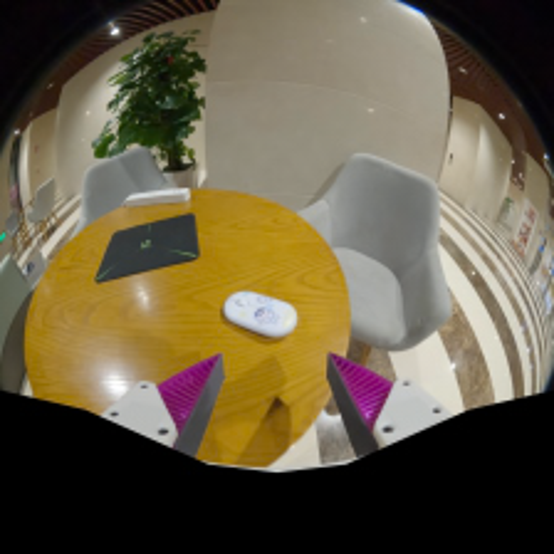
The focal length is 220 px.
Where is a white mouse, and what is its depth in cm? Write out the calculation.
Position in the image: (263, 315)
Opposite edges: (225, 303), (296, 325)
Apparent size = √((296 − 225)² + (325 − 303)²) = 74 px
True size ≈ 10.5 cm
Depth = focal length × true size ÷ apparent size = 220 × 10.5 ÷ 74 = 31.2 cm
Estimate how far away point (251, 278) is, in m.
0.372
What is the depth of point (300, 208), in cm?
117.1
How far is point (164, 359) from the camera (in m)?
0.248
